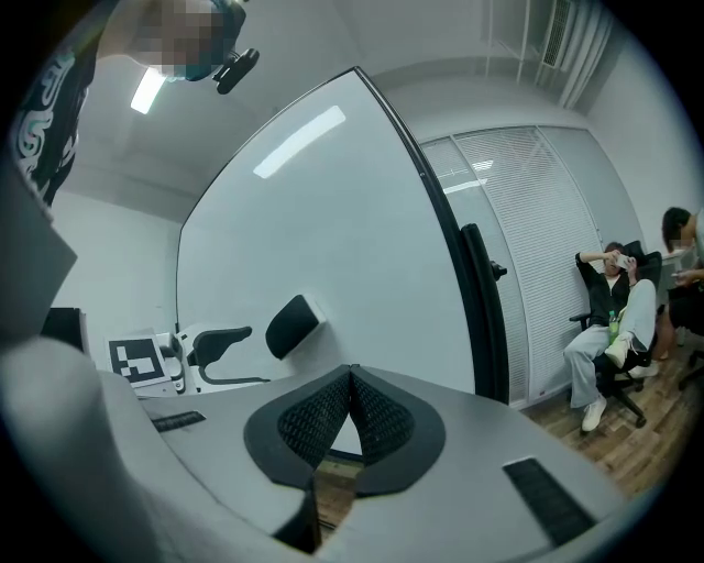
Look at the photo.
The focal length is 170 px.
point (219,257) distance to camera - 39.6 cm.
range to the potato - Not visible.
